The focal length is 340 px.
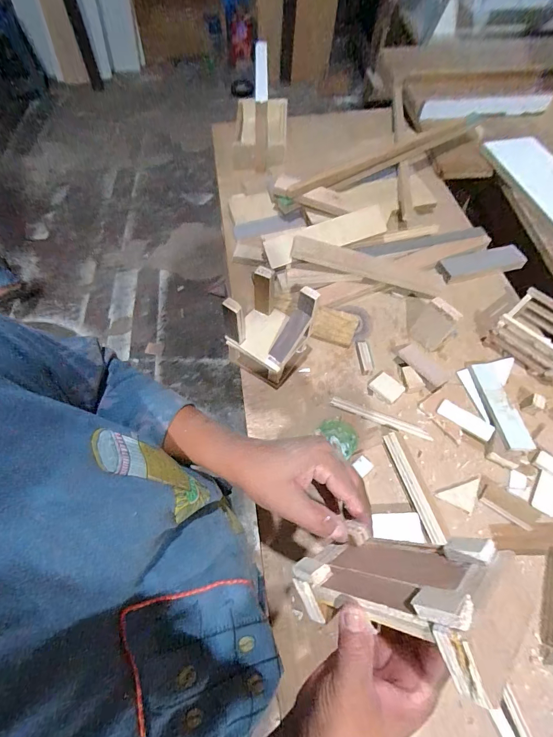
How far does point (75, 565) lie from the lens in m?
0.169

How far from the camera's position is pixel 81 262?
5.711 ft

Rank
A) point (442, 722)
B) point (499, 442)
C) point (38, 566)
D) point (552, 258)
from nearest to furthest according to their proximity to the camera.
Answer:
1. point (38, 566)
2. point (442, 722)
3. point (499, 442)
4. point (552, 258)

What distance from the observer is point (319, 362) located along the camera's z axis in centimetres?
59.7

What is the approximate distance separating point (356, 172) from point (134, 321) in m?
1.198

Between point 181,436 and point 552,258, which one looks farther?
point 552,258

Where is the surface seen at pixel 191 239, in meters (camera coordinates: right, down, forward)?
(-0.482, -0.686, 1.898)

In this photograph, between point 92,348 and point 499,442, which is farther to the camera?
point 499,442

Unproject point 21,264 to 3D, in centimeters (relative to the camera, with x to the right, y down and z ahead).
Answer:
(-131.1, -51.9, 168.3)

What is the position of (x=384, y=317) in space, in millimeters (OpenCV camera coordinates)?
(193, -87, 661)

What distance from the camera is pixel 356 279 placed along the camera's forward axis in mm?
667

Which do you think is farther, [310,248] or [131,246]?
[131,246]

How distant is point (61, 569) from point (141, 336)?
4.963 ft

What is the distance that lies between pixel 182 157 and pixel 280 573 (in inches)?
84.93

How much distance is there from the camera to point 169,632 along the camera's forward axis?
0.212 metres

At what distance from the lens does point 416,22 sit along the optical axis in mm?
1162

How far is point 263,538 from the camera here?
437mm

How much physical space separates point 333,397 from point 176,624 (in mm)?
396

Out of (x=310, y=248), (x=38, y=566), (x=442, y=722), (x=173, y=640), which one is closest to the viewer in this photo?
(x=38, y=566)

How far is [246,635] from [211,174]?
2135 millimetres

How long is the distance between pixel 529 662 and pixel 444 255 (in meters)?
0.646

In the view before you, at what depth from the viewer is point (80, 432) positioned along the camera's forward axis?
22.8 centimetres

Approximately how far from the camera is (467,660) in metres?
0.154
